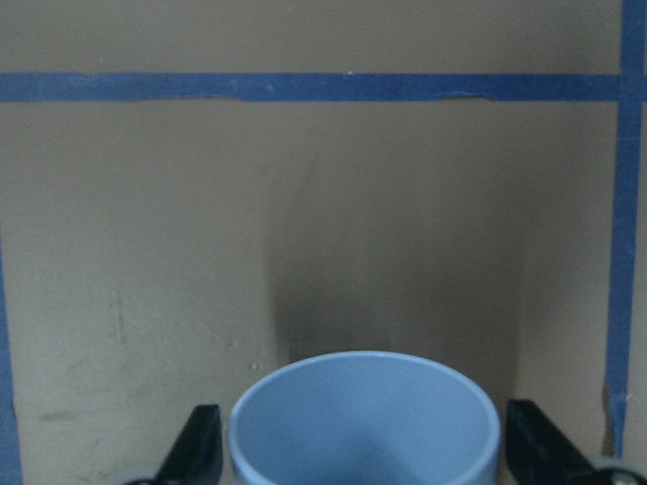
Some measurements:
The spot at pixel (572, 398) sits 19.2 cm from the camera.
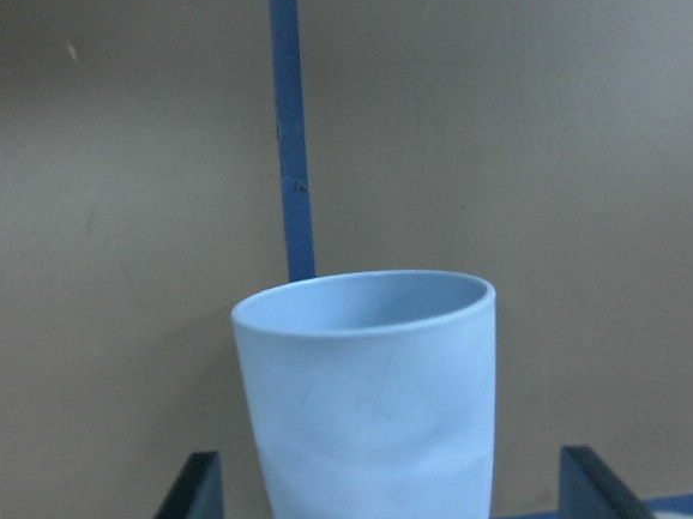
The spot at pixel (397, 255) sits 22.0 cm from the camera.
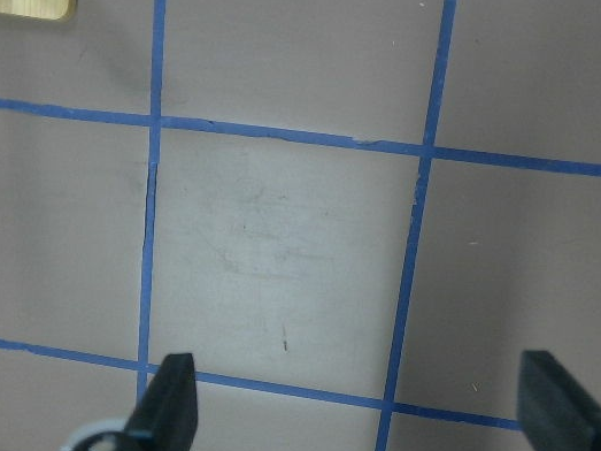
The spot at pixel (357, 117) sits 46.6 cm from the camera.
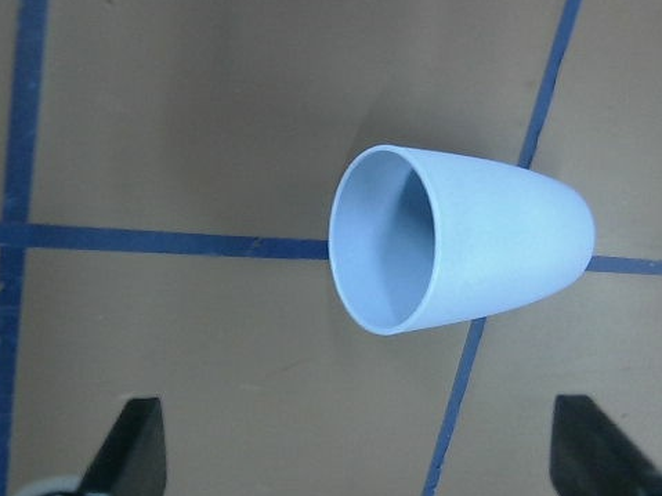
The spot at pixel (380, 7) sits 29.0 cm from the camera.
